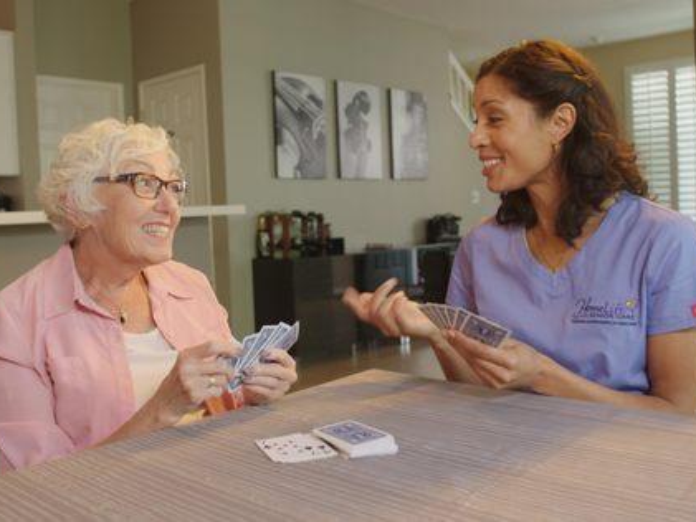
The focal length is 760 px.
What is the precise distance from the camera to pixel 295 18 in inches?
259

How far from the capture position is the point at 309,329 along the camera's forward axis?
19.6 feet

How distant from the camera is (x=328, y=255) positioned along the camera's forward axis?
6381mm

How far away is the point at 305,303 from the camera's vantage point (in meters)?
5.97

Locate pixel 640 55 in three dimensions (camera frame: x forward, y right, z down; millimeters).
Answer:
(9599, 3608, -2542)

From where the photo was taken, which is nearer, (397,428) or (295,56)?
(397,428)

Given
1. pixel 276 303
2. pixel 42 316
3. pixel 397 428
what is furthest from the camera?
pixel 276 303

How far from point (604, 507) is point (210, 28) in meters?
5.72

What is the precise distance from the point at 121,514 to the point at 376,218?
6.55 meters

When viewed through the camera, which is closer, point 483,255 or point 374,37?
point 483,255

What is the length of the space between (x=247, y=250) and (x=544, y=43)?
15.2 ft

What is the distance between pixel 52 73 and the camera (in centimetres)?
637

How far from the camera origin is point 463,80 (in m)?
8.93

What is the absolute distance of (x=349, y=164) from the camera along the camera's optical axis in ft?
23.3

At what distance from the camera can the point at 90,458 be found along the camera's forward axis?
116cm

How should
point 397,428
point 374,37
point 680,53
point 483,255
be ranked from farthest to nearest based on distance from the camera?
point 680,53 → point 374,37 → point 483,255 → point 397,428

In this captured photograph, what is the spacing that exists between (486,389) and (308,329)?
446 cm

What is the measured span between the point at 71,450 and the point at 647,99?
31.0 feet

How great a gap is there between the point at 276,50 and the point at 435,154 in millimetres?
2511

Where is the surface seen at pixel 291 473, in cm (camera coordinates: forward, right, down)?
(107, -8, 30)

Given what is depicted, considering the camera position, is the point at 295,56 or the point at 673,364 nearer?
the point at 673,364

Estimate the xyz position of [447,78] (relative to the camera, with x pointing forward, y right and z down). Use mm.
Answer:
(8507, 1094, -2021)

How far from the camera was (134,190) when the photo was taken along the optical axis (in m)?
1.70
